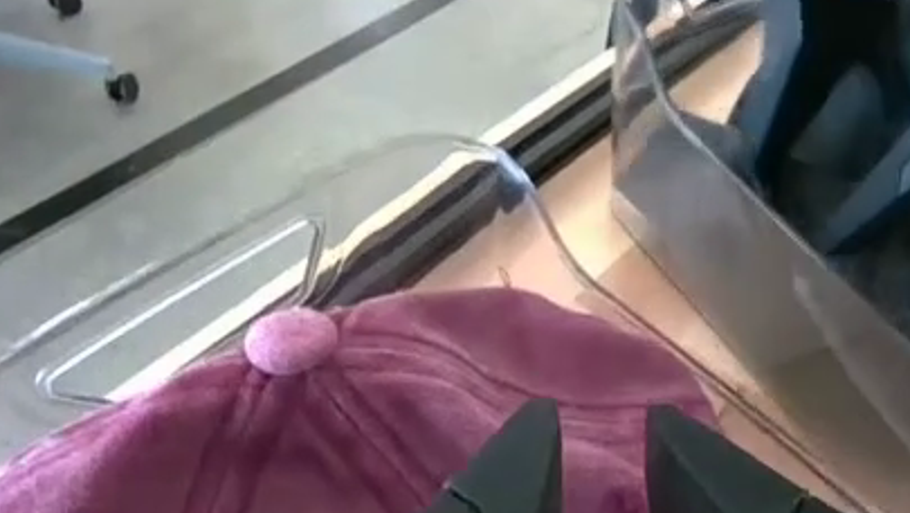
In its own camera frame, must the tool tip rise or drop to point straight at the pink hat located at 338,435?
down
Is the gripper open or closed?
The gripper is open.
Does the pink hat located at 338,435 appear on the left or right relative to the tool tip?
left
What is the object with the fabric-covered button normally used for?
It is normally worn on the head, often to shade the wearer from the sun.
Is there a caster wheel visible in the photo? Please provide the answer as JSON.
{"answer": "yes"}
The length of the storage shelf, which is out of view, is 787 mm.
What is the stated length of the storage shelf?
The stated length of the storage shelf is 787 mm.
